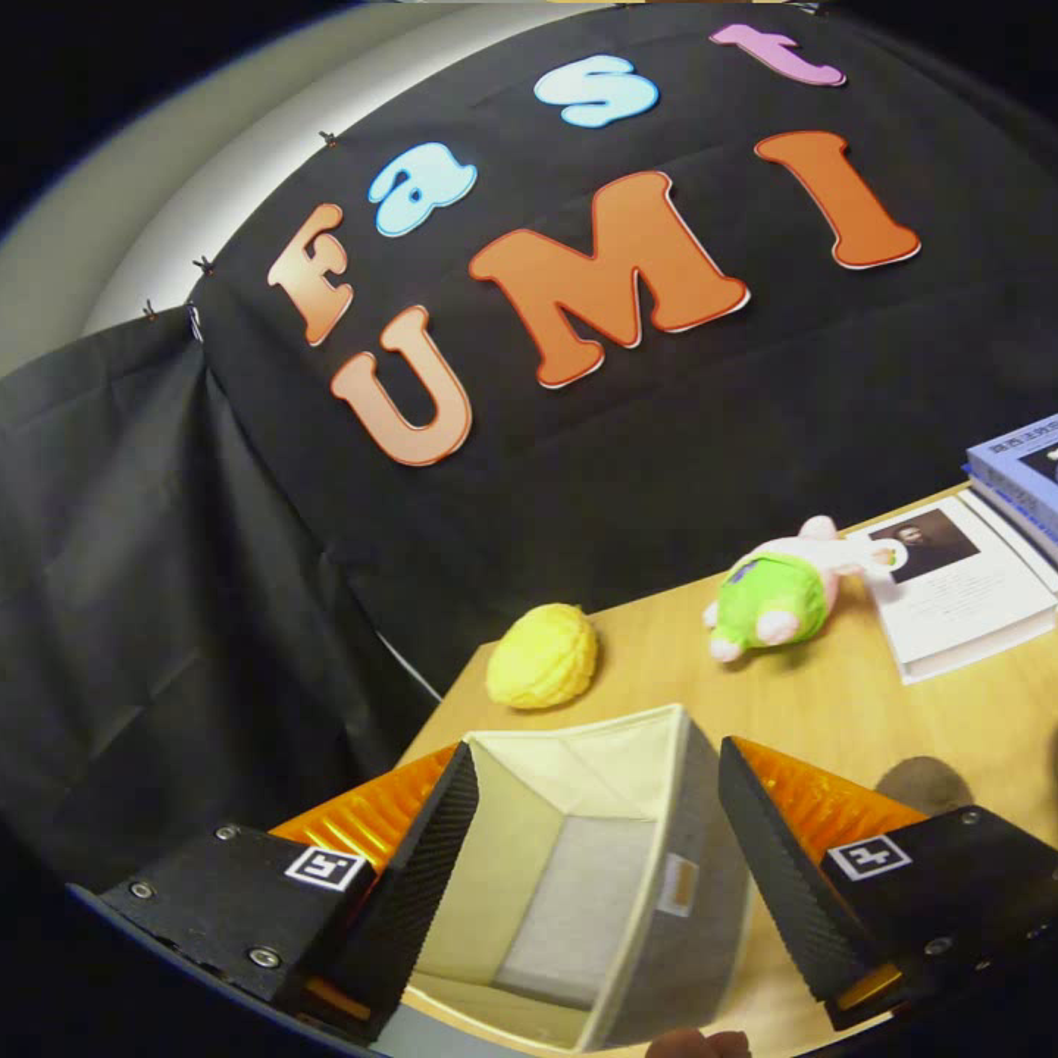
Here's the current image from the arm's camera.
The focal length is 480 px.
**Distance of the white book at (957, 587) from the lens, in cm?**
The white book at (957, 587) sits about 37.2 centimetres away.

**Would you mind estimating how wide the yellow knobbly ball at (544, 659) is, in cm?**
Maybe 14.5 centimetres.

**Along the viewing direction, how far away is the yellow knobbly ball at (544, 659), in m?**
About 0.579 metres from the camera.

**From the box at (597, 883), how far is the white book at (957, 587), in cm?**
45.1 centimetres

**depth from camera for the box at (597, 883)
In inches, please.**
Its depth is about 12.0 inches.

